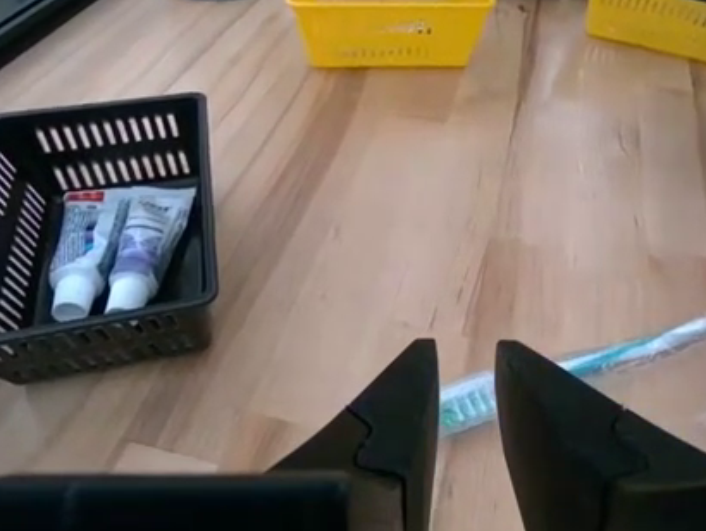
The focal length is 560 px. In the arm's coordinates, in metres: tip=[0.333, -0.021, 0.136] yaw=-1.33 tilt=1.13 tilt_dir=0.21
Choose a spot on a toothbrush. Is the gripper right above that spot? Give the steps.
Toothbrush: pixel (594, 368)
Spot straight below the gripper: below the image
Offset right in the image: about 0.085 m
Offset up in the image: about 0.095 m
Image right, in the arm's axes = (cos(yaw), sin(yaw)) = (cos(-1.33), sin(-1.33)) = (0.238, -0.971)
Image up, in the arm's axes = (-sin(yaw), cos(yaw)) = (0.971, 0.238)
Move = offset right * image right + offset up * image up = 0.085 * (0.238, -0.971) + 0.095 * (0.971, 0.238) = (0.112, -0.060) m
New position = tip + move = (0.333, -0.021) + (0.112, -0.060) = (0.445, -0.081) m
Distance to move = sqrt(0.112^2 + (-0.060)^2) = 0.127 m
Lined up (within 0.02 m)? 0.127 >= 0.02, so no
